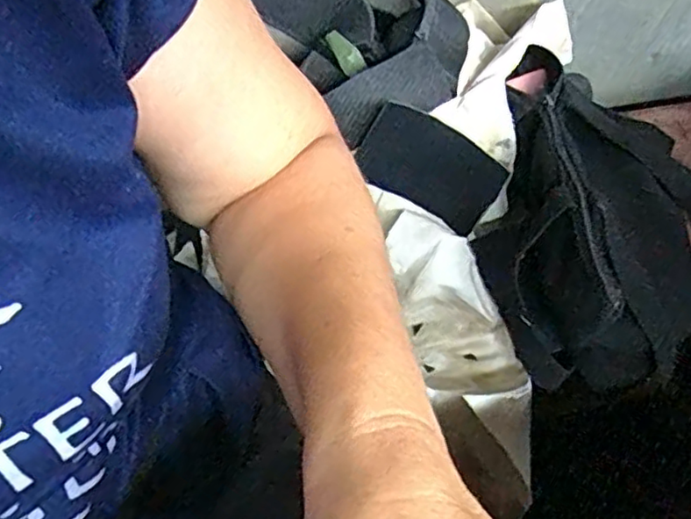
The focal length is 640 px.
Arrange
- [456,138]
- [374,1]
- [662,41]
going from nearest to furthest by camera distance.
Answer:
1. [456,138]
2. [374,1]
3. [662,41]

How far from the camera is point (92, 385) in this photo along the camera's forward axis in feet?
0.760

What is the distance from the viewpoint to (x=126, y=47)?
0.661 ft

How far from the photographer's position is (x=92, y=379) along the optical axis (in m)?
0.231

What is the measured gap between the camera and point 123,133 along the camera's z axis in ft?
0.705

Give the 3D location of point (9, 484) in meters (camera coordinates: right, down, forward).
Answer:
(-0.113, 0.076, 0.228)

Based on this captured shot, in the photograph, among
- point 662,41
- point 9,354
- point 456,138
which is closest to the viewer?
point 9,354

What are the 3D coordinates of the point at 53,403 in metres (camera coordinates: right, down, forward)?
(-0.098, 0.048, 0.225)

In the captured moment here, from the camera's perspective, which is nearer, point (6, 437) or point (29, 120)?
point (29, 120)

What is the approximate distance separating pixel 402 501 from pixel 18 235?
0.447ft

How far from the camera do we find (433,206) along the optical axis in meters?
0.504

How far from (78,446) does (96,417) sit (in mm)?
13

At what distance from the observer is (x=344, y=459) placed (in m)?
0.178

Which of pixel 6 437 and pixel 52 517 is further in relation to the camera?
pixel 52 517

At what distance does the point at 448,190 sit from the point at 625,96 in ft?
1.034

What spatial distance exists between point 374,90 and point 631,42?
0.978 ft

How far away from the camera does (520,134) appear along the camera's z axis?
1.675 ft

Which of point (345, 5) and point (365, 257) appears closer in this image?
point (365, 257)

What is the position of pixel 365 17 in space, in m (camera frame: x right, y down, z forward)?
(0.017, -0.203, 0.530)

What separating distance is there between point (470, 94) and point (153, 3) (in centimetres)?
35.2

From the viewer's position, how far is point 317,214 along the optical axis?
0.279 m

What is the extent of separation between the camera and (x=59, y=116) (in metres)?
0.194

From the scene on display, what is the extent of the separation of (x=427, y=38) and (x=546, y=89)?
0.111 m
